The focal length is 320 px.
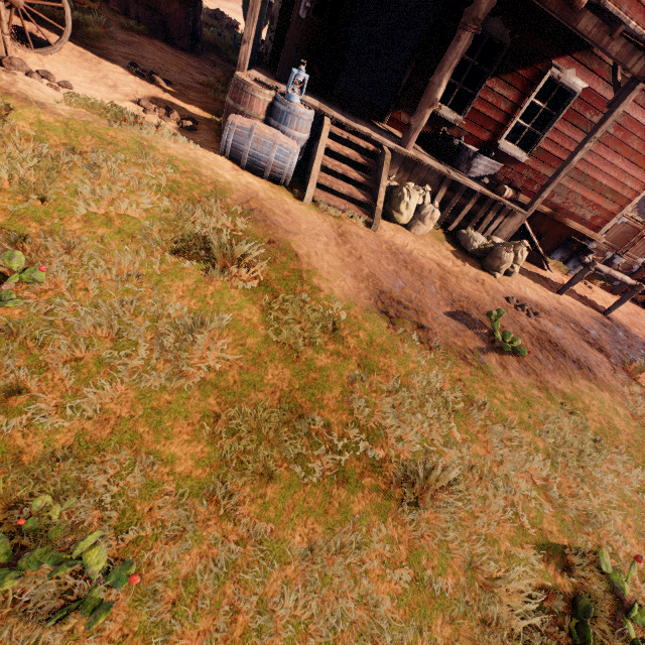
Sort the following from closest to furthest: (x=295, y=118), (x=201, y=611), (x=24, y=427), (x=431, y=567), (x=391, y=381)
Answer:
(x=201, y=611) < (x=24, y=427) < (x=431, y=567) < (x=391, y=381) < (x=295, y=118)

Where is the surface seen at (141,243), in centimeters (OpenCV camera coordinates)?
(-163, -71, 290)

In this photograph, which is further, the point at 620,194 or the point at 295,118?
the point at 620,194

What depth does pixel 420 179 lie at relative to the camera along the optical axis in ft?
21.0

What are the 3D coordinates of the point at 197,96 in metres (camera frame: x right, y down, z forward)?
(-2.37, -4.28, 6.10)

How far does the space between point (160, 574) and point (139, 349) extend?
147cm

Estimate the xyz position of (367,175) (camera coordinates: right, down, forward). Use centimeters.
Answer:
(79, -258, 568)

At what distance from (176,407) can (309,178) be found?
3.85 meters

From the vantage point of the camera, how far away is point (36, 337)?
7.55 ft

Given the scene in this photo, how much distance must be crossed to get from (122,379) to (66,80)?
4629 mm

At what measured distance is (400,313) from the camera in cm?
390

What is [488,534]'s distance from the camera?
8.64 ft

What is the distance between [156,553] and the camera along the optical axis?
1.94 metres

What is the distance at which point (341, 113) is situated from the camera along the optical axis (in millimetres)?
6047

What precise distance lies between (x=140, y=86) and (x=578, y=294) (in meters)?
10.3

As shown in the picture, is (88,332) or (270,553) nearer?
(270,553)

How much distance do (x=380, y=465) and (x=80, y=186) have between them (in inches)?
142

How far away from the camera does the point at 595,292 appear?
28.9ft

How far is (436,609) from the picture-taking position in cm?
221

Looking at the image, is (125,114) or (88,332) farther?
(125,114)

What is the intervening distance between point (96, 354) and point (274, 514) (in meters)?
1.74

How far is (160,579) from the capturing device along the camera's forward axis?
1904 millimetres

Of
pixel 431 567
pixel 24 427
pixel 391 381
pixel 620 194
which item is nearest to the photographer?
pixel 24 427
